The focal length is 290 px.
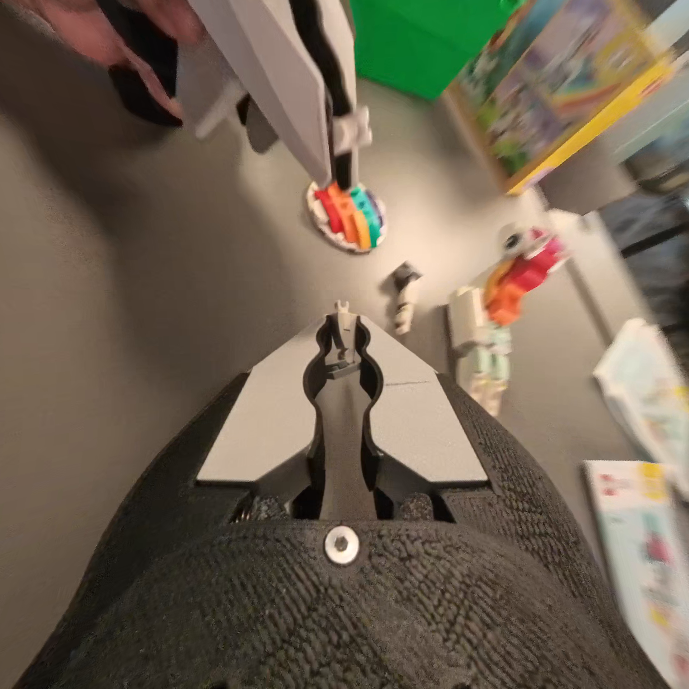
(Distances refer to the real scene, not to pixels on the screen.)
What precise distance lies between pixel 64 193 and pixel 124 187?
25mm

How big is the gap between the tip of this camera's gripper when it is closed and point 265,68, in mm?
99

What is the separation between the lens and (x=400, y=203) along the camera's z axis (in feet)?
0.813

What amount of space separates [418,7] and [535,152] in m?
0.179

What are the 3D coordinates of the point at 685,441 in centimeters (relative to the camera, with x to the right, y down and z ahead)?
(39.7, 11.3, 33.6)

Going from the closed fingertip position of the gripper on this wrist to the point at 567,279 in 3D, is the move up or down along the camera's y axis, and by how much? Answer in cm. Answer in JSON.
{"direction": "up", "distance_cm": 6.4}

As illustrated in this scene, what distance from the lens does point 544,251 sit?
17.2 centimetres

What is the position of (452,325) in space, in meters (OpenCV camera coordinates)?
(0.078, -0.014, 0.207)

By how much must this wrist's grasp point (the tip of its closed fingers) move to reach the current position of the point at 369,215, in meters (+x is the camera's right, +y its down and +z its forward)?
(0.018, -0.079, 0.055)

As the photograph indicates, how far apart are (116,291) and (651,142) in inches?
236.01

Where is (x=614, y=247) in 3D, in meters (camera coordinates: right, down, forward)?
(1.639, -0.586, 1.752)

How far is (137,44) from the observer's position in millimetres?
101

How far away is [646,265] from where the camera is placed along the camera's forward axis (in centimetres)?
318.7

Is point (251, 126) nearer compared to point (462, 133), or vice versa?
point (251, 126)

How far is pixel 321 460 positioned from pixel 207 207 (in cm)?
15.3

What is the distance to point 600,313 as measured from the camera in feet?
1.170

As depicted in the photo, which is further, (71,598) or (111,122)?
(111,122)

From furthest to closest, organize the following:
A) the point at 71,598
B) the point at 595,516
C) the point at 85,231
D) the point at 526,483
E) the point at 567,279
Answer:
the point at 567,279 → the point at 595,516 → the point at 85,231 → the point at 71,598 → the point at 526,483

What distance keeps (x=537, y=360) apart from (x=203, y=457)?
0.285m

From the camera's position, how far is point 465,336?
191 mm

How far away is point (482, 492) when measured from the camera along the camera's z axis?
62mm

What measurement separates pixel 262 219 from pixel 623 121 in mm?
5543

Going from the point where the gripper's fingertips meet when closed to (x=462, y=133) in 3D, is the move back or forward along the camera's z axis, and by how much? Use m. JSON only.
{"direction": "forward", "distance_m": 0.195}

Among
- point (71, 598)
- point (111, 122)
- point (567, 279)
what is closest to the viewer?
point (71, 598)

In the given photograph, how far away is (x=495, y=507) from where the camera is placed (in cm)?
5.9

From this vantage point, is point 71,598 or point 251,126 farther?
point 251,126

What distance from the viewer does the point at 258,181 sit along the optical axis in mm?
187
